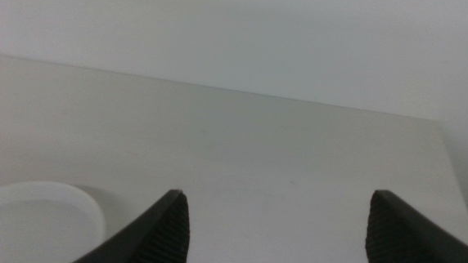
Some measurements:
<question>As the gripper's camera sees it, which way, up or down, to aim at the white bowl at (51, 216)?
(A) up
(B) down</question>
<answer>B</answer>
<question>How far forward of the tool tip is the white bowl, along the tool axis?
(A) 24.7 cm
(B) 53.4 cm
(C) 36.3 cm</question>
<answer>A</answer>
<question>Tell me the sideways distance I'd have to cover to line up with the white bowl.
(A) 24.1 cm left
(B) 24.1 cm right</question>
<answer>A</answer>
